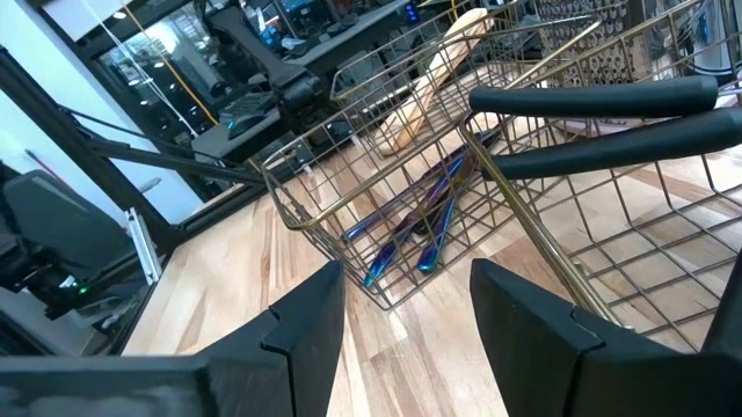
What lateral correction lines the TCP up with the dark handle seen at (702, 133)?
Close to 13.6 cm to the right.
To aim the TCP right at the dark handle seen at (702, 133), is that up or down in the image?
Up, in the camera frame.
The dark handle seen at (702, 133): still ahead of the fingertips after they advance 5 cm in the direction they face? True or false?
true
